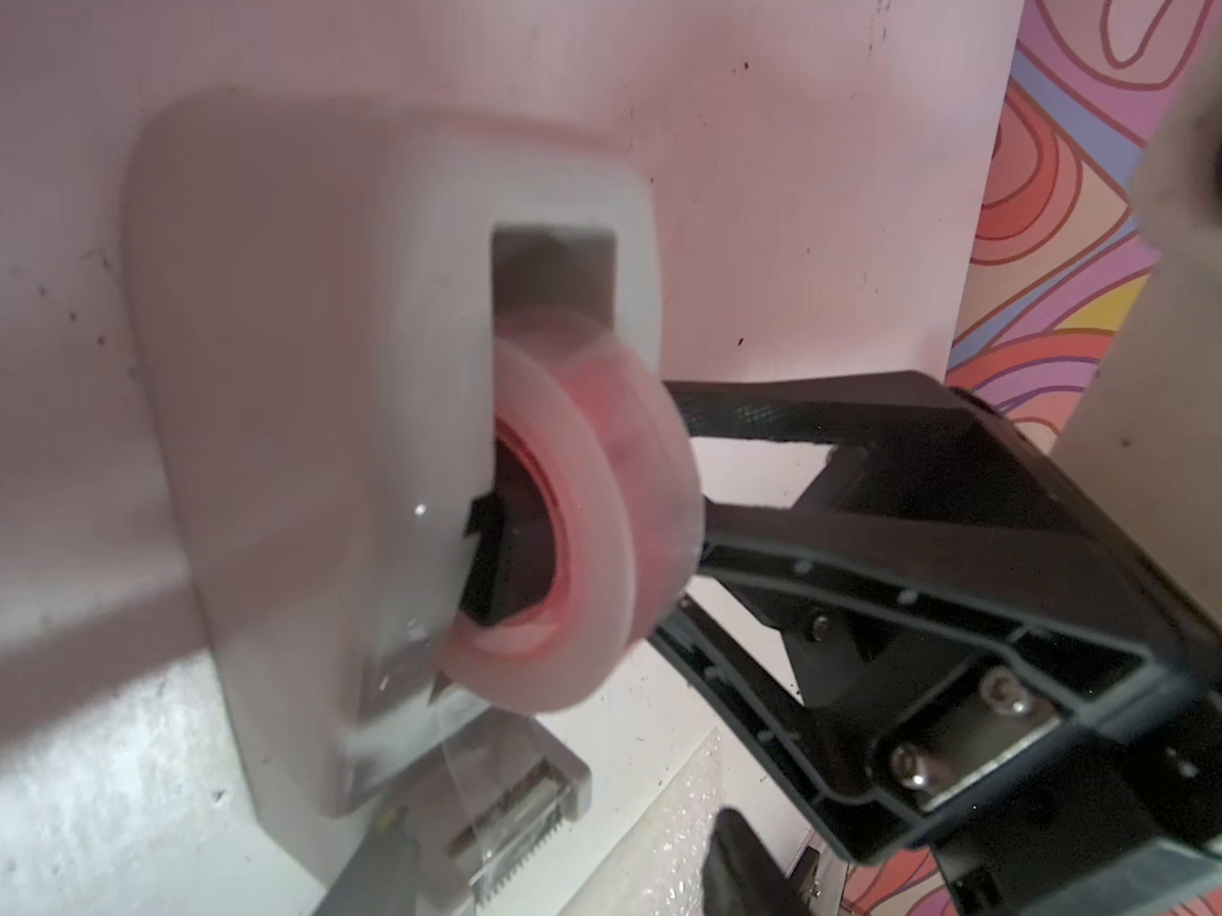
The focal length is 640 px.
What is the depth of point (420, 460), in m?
0.07
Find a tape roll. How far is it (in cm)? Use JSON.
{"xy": [585, 412], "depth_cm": 7.3}
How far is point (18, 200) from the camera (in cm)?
7.2
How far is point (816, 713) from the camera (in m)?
0.12
